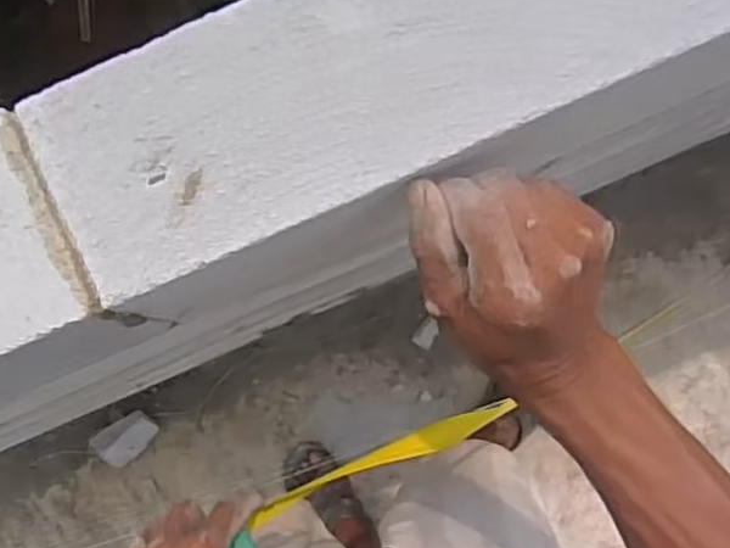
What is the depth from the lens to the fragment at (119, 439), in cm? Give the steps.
Edges: (98, 460), (153, 419)
Physical size parallel to the image plane ≈ 11.8 cm
Size in the image = √((153 - 98)² + (460 - 419)²) = 69 px
Focal length ≈ 790 px
Depth = focal length × physical size / size in the image = 790 × 11.8 / 69 = 135.1 cm
